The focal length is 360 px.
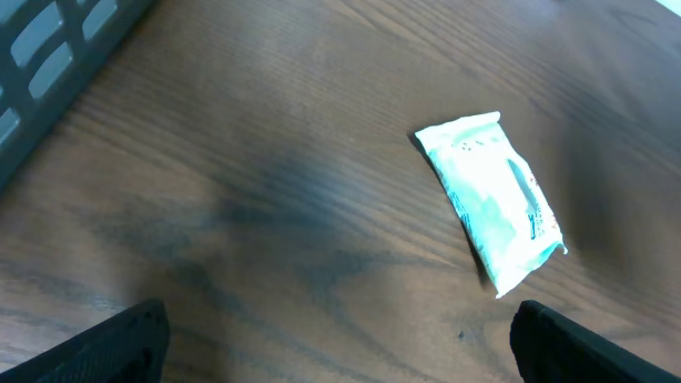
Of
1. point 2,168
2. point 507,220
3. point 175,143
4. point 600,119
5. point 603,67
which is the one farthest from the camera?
point 603,67

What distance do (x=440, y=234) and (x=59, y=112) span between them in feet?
0.755

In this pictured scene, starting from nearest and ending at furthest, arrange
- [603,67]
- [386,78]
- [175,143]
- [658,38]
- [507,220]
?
[175,143] < [507,220] < [386,78] < [603,67] < [658,38]

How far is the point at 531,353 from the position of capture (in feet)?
0.287

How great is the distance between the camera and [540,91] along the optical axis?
355mm

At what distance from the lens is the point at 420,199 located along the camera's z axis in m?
0.251

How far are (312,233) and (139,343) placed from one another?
13.0 centimetres

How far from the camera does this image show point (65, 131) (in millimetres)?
175

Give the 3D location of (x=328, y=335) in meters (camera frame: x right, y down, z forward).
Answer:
(-0.006, 0.078, 0.195)

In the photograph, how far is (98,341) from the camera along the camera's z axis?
70 millimetres

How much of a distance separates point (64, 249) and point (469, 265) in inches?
9.18

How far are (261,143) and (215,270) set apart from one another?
0.257 ft

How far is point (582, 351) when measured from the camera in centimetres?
7.0

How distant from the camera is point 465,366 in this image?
0.727 feet

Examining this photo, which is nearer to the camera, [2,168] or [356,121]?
[2,168]

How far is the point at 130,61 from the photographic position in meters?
0.200

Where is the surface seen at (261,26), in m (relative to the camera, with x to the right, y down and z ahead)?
(-0.055, -0.114, 0.247)

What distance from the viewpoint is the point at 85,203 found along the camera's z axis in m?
0.169

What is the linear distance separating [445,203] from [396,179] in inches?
1.64

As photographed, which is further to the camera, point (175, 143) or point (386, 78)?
point (386, 78)

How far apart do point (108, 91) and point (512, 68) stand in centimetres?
34.0

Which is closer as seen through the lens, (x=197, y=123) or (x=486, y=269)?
(x=197, y=123)

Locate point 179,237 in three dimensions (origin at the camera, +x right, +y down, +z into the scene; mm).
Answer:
(-82, 23, 181)
